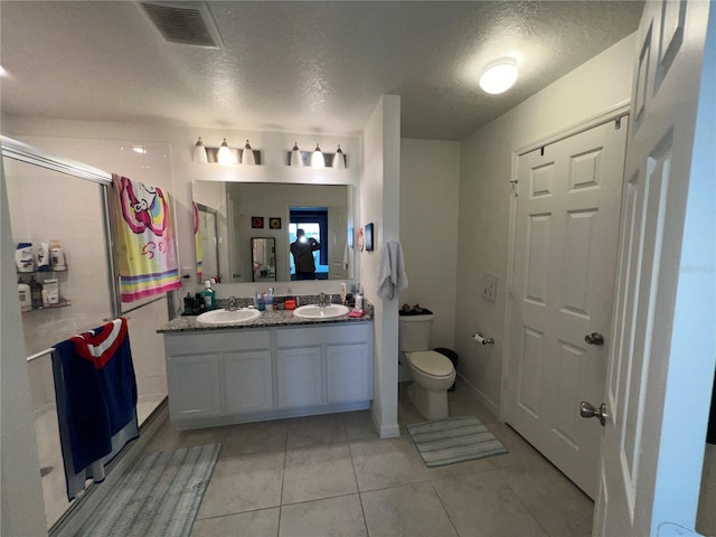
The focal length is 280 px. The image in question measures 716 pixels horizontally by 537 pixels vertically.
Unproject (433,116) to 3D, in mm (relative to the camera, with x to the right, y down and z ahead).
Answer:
(595, -1195, 2178)

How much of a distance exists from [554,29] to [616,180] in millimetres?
782

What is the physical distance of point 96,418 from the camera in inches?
57.2

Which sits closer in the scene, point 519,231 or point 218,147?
point 519,231

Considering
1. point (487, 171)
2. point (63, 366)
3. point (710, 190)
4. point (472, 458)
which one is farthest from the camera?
point (487, 171)

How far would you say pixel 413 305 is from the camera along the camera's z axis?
2.74 meters

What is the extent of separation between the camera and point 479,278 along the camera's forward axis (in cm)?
246

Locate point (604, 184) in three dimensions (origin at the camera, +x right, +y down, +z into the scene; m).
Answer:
(1.29, -0.44, 1.44)

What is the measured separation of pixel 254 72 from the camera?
62.5 inches

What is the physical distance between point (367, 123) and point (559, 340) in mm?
2097

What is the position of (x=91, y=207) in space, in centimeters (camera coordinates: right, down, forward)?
(-205, -47, 213)

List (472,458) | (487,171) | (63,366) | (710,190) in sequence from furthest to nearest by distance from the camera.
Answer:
(487,171) > (472,458) > (63,366) > (710,190)

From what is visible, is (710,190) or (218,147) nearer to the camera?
(710,190)

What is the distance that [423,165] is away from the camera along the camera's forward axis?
267cm

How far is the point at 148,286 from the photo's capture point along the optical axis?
6.61 feet

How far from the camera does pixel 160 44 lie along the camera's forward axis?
1.37 m

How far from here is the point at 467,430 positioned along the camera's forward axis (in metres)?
2.10

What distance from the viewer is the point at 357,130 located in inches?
96.2

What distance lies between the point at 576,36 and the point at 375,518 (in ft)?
8.59

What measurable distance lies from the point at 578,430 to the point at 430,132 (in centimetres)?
241

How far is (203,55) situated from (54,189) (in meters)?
1.69

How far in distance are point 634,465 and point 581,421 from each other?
4.68 ft

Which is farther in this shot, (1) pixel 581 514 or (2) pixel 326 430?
(2) pixel 326 430
